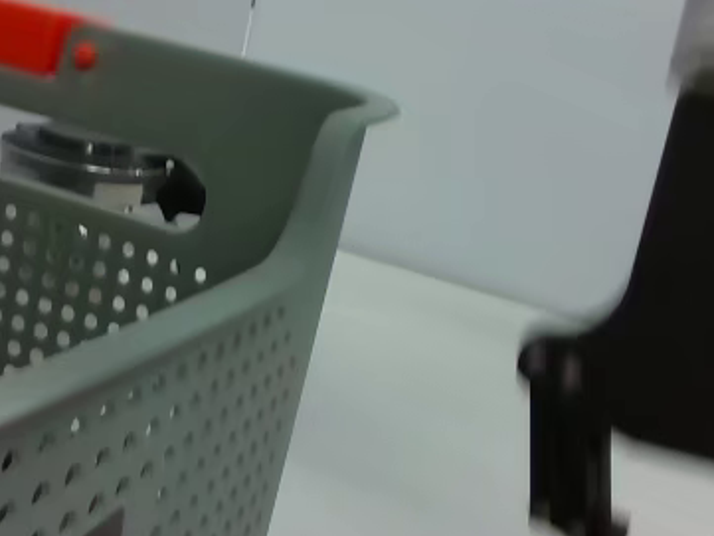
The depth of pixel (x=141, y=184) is 56 cm.
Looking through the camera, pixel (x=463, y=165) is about 91 cm away.
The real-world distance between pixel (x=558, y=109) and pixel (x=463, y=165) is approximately 8 cm.
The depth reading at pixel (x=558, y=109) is 88 cm.
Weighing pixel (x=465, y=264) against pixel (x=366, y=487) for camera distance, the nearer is pixel (x=366, y=487).
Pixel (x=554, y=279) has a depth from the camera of 90 cm.
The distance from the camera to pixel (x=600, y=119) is 87 cm.
